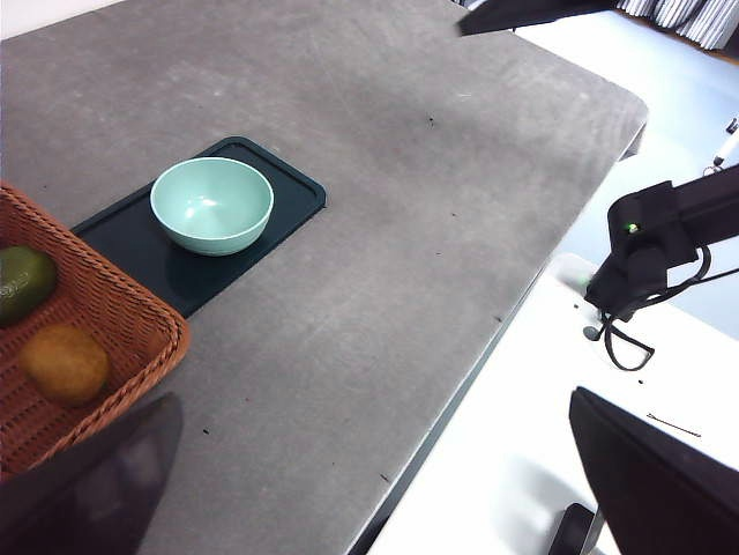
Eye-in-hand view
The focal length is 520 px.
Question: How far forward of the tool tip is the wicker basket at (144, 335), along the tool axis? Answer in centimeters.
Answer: The forward distance from the fingertips along the gripper's axis to the wicker basket at (144, 335) is 30.6 centimeters.

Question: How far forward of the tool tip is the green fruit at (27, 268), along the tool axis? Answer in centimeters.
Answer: The forward distance from the fingertips along the gripper's axis to the green fruit at (27, 268) is 32.1 centimeters.

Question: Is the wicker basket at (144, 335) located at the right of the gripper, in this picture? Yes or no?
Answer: No.

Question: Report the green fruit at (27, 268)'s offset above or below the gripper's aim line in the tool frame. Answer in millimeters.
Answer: The TCP, moving up or down in the gripper's frame to center on the green fruit at (27, 268), needs to go 80 millimeters down.

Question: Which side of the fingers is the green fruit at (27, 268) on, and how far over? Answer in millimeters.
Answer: Relative to the jaws, the side-to-side position of the green fruit at (27, 268) is 302 millimeters left.

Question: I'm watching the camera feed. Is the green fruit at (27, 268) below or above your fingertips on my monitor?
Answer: The green fruit at (27, 268) appears above the fingertips in the image.

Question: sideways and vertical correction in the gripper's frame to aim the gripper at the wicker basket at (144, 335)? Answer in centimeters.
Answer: Aligning the claw with the wicker basket at (144, 335) in the gripper's own frame takes 20.4 centimeters left and 13.6 centimeters down.

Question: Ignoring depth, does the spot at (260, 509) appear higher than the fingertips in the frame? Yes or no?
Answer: No.

